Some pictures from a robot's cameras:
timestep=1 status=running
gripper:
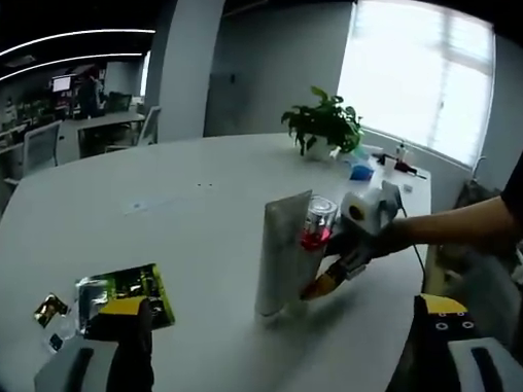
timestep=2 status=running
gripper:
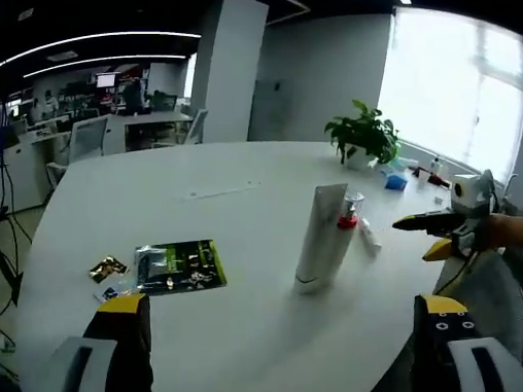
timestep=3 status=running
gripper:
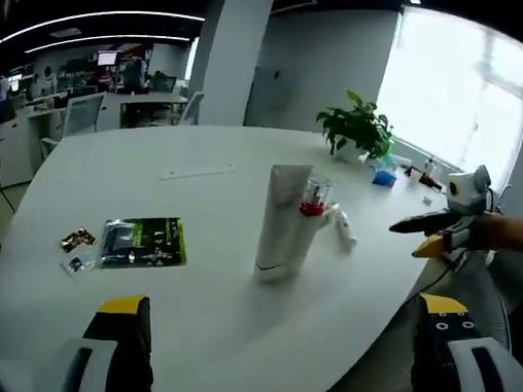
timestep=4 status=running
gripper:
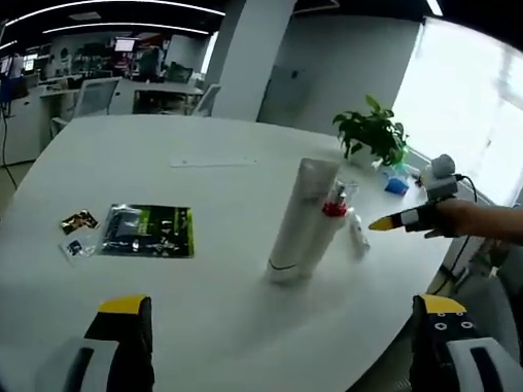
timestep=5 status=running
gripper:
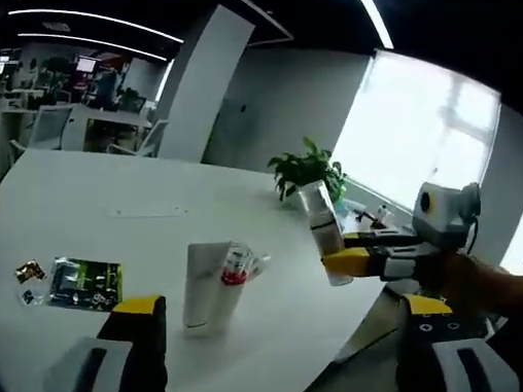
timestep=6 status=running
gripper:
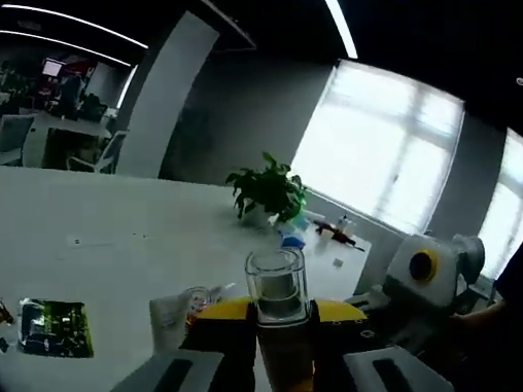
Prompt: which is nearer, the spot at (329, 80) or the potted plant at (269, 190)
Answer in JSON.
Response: {"value": "potted plant at (269, 190)"}

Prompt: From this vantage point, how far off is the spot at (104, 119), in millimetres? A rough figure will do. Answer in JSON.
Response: {"value_mm": 3705}

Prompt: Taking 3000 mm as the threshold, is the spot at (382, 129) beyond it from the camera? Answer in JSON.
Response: {"value": false}

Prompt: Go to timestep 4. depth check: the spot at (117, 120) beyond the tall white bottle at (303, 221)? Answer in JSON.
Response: {"value": true}

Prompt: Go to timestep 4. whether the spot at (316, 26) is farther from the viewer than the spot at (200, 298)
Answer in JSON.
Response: {"value": true}

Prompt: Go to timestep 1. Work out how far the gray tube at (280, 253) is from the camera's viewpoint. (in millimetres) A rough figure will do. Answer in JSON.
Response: {"value_mm": 197}

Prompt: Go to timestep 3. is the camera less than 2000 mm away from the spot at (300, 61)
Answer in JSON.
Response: {"value": false}

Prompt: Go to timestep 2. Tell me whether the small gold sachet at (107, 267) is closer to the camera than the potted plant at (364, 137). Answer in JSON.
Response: {"value": true}

